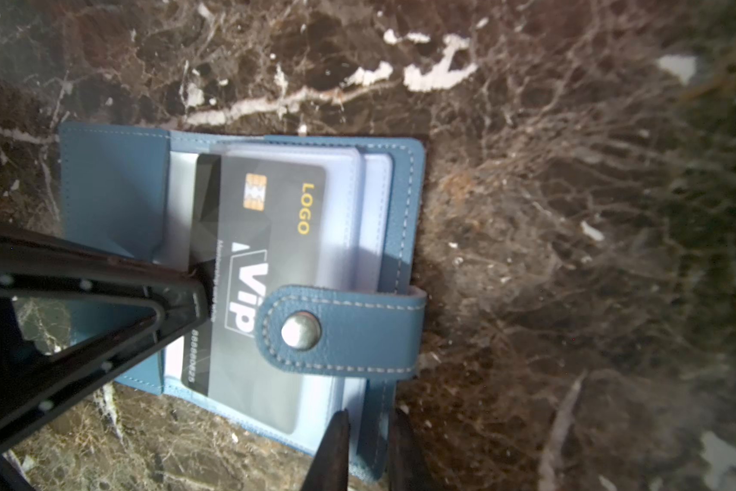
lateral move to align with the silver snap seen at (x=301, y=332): Left by 1.5 cm
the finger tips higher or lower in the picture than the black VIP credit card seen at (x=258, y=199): Lower
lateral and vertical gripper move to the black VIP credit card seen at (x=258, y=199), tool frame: Left by 3.5 cm, then up by 6.1 cm
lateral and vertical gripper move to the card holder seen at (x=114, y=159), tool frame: Left by 10.0 cm, then up by 6.9 cm
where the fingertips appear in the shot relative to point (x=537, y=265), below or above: Below
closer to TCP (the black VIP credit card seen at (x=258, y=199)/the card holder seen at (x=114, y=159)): The black VIP credit card
